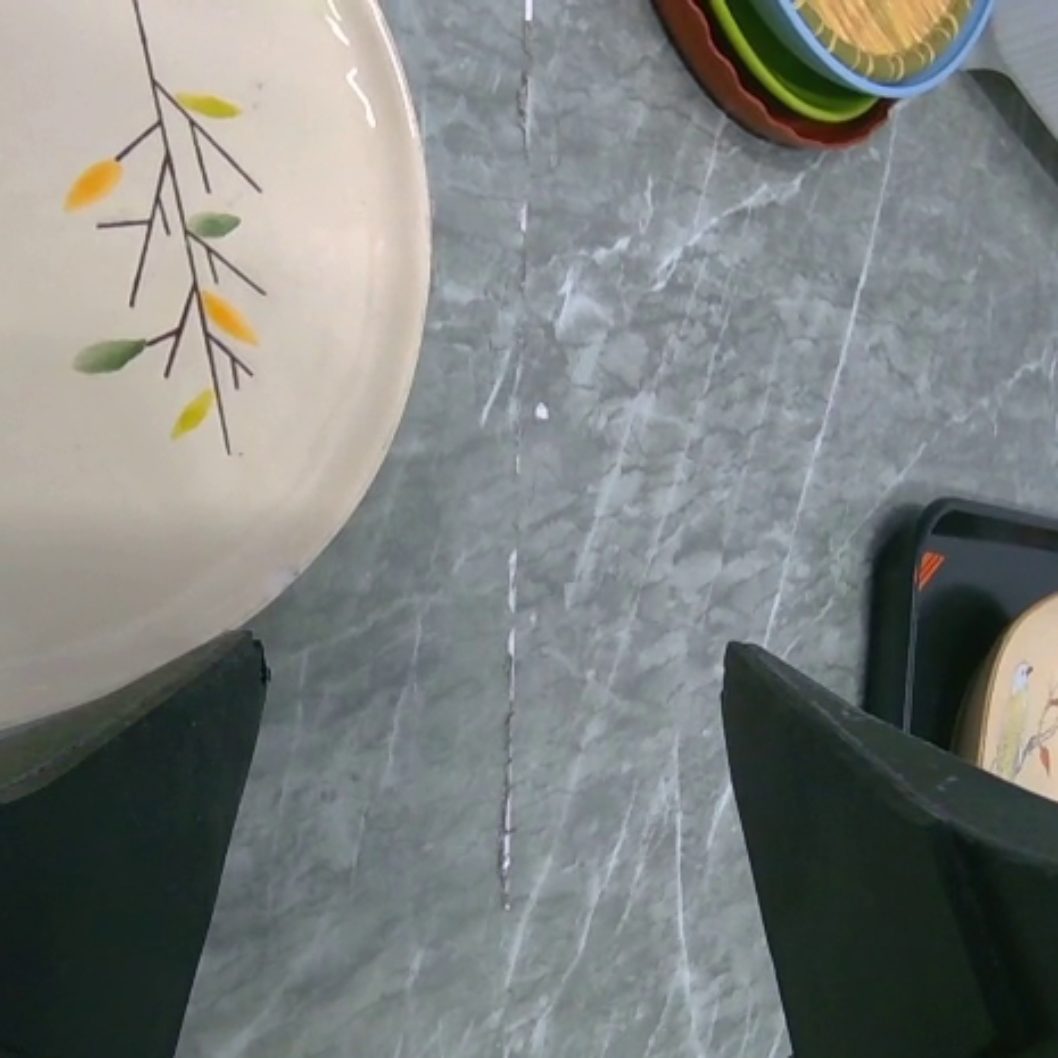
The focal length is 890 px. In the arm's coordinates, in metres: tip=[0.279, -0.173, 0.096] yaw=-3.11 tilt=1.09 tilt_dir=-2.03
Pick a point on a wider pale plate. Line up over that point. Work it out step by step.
Wider pale plate: at (117, 249)
Going straight down, the gripper lands at: (267, 627)
Offset right in the picture ≈ -0.040 m
Offset up in the picture ≈ 0.078 m
Picture right, in the arm's axes = (cos(yaw), sin(yaw)) = (cos(-3.11), sin(-3.11)) = (-1.000, -0.032)
Picture up, in the arm's axes = (-sin(yaw), cos(yaw)) = (0.032, -1.000)
Move = offset right × picture right + offset up × picture up = -0.040 × (-1.000, -0.032) + 0.078 × (0.032, -1.000) = (0.042, -0.077) m
Target = tip + move = (0.279, -0.173) + (0.042, -0.077) = (0.321, -0.250) m
Distance to move = √(0.042² + (-0.077)²) = 0.088 m
Lined up before moving (within 0.02 m)? 0.088 ≥ 0.02, so no
